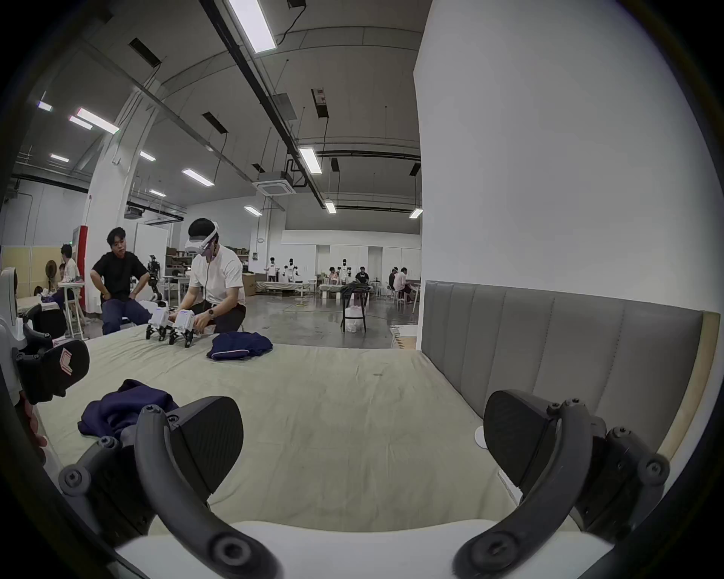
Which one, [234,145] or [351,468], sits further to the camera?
[234,145]

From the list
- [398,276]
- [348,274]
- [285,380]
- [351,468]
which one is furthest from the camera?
[348,274]

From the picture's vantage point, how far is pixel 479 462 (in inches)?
12.76

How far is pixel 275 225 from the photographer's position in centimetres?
841.2

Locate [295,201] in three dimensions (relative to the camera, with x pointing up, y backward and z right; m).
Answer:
(3.810, -8.485, -2.876)

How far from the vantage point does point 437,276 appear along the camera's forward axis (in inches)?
49.98

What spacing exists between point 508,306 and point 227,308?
1505mm

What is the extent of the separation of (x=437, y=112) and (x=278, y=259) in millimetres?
8233

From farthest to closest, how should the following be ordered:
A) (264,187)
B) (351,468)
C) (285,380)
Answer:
(264,187) → (285,380) → (351,468)

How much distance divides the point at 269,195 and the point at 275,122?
310.0 cm

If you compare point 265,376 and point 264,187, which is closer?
point 265,376

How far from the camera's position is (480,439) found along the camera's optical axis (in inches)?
15.24

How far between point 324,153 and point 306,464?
18.209ft

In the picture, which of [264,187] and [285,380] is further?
[264,187]

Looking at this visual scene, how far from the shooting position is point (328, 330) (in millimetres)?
3498

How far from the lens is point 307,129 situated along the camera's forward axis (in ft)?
16.964

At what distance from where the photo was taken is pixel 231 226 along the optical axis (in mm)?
8570

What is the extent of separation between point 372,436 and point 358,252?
322.98 inches

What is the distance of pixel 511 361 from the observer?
0.411 meters

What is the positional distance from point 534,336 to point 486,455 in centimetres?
29.4

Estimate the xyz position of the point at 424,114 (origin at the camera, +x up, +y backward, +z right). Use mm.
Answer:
(1461, -1338, 519)

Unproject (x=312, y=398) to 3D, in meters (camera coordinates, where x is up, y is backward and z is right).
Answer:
(-0.343, -0.612, -0.157)

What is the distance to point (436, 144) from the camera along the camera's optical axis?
3.920 feet
